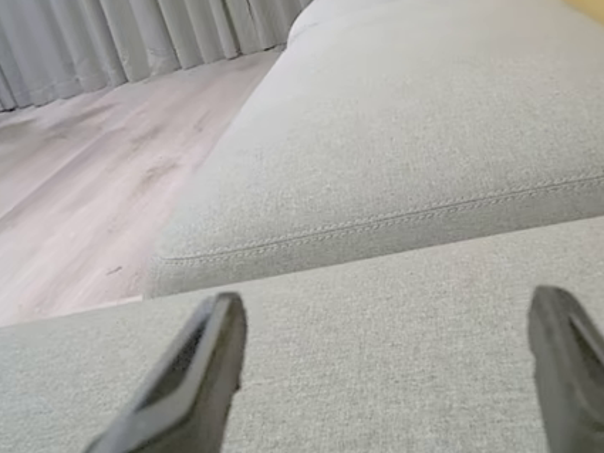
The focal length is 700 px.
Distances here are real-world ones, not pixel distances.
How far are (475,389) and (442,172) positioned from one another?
0.34 meters

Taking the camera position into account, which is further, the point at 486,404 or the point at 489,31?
the point at 489,31

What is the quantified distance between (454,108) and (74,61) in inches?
137.75

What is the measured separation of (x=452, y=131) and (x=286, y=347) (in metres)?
0.35

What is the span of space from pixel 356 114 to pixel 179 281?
0.856 ft

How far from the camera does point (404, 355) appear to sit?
302 millimetres

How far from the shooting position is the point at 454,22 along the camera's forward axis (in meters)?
1.07

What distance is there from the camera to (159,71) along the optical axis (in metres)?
3.81

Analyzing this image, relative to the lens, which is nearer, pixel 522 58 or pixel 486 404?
pixel 486 404

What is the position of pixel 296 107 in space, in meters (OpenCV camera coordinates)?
(-0.005, -0.141, 0.846)

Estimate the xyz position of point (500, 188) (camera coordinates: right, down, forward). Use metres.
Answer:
(0.160, -0.031, 0.553)

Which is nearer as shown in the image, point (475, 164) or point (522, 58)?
point (475, 164)

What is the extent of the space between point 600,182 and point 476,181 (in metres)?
0.10

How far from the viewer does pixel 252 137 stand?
0.80 metres

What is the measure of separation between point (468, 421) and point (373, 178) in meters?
0.37

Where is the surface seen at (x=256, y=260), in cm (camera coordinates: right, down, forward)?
(-3.7, 2.9, 59.2)

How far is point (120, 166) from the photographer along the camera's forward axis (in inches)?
90.41

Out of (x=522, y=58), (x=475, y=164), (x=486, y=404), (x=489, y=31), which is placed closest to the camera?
(x=486, y=404)

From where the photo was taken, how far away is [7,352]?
0.44 m

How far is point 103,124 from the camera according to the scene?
2.98 m

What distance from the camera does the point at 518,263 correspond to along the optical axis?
1.185ft

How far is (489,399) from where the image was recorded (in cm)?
25.7

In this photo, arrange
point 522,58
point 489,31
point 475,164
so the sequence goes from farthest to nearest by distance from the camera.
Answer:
point 489,31 > point 522,58 > point 475,164
